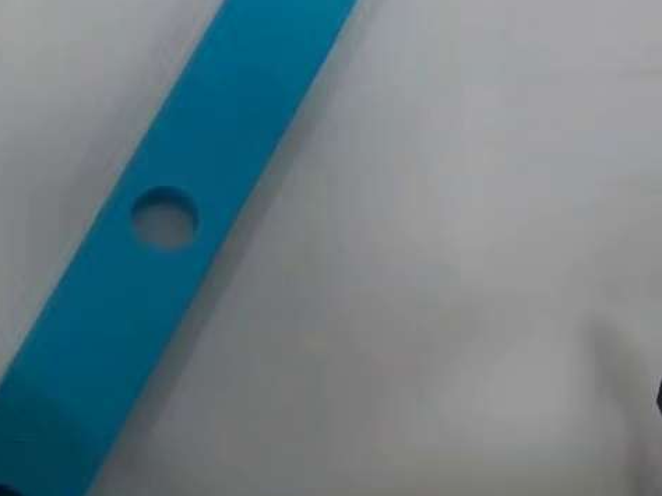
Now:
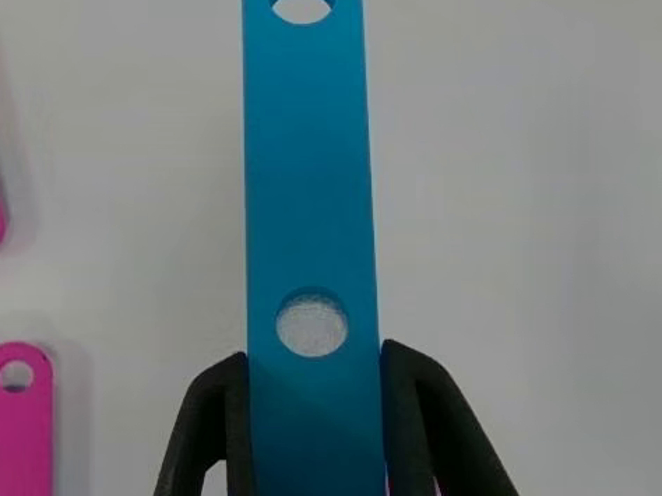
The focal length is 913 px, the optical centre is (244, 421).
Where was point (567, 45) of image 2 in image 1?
out of view
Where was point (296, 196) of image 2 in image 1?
moved
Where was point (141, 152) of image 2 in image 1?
out of view
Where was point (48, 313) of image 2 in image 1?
out of view
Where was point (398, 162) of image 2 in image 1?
out of view
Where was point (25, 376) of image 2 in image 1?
out of view
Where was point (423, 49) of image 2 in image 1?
out of view
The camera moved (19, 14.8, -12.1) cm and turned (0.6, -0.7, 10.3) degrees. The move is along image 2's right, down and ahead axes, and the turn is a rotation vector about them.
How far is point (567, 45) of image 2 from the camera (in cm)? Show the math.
In image 1: out of view, so can't triangulate
Depth ~ 30.0 cm
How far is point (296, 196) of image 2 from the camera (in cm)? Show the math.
In image 1: it moved, so can't triangulate
Depth ~ 13.8 cm
